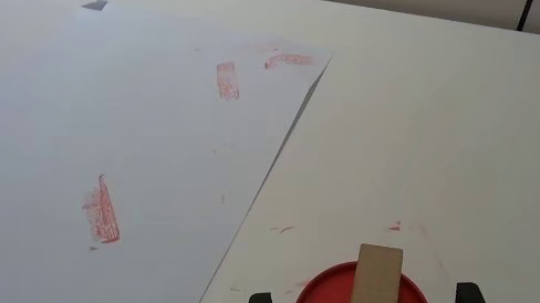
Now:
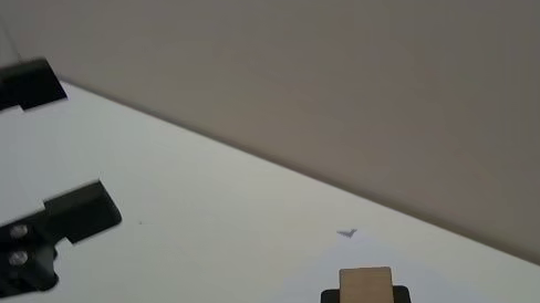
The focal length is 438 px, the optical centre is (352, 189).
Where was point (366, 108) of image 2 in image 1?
out of view
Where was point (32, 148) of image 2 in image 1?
out of view
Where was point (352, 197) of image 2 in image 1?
out of view
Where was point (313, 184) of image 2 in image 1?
out of view
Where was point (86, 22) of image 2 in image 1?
out of view
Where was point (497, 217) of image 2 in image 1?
out of view
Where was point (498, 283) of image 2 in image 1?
[266, 18]
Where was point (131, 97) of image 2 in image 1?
out of view
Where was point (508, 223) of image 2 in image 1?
out of view
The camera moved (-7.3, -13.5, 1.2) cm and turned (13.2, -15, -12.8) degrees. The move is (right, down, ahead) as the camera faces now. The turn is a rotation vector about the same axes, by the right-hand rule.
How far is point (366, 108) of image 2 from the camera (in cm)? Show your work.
In image 1: out of view, so can't triangulate
Depth ~ 38.9 cm
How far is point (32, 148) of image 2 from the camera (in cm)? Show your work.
In image 1: out of view, so can't triangulate
Depth ~ 50.4 cm
